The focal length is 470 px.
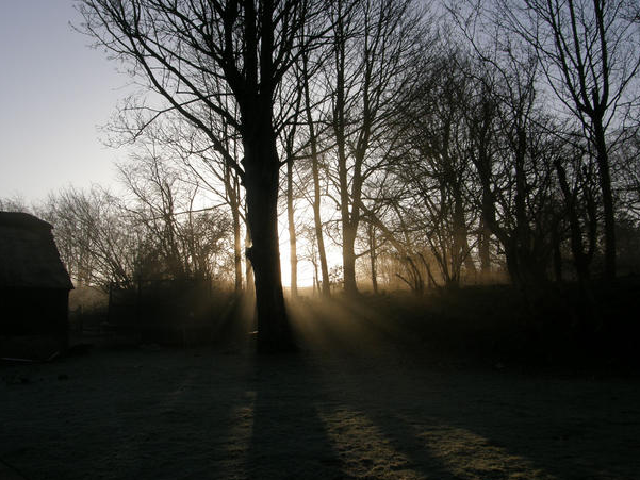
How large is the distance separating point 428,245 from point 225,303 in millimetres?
8053

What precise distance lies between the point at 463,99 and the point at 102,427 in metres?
11.0

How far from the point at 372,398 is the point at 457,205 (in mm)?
7939

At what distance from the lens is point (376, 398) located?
7381 mm

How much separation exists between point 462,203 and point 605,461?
10.4 meters

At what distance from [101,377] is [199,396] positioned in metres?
4.05

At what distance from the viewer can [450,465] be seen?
403 centimetres

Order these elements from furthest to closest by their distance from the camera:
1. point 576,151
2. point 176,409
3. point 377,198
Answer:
1. point 377,198
2. point 576,151
3. point 176,409

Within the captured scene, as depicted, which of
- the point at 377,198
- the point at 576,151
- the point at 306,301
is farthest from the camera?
the point at 306,301

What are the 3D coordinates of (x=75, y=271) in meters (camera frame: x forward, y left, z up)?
(39.62, 20.76, -2.71)

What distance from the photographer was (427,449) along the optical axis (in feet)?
14.8

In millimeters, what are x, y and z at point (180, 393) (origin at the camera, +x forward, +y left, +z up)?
(7923, 2351, -2584)

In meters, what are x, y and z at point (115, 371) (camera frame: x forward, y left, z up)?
(11.26, 4.91, -3.17)

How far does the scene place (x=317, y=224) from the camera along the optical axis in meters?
22.2

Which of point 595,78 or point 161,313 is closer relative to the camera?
point 595,78

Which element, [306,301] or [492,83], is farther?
[306,301]

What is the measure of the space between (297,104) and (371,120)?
2614mm

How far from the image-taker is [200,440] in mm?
5011

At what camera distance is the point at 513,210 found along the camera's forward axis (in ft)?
36.9

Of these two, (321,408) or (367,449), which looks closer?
(367,449)

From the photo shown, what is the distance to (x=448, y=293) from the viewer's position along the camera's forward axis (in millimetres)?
14393

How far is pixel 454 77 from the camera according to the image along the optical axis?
14.0 m

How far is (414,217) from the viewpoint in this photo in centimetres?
1603
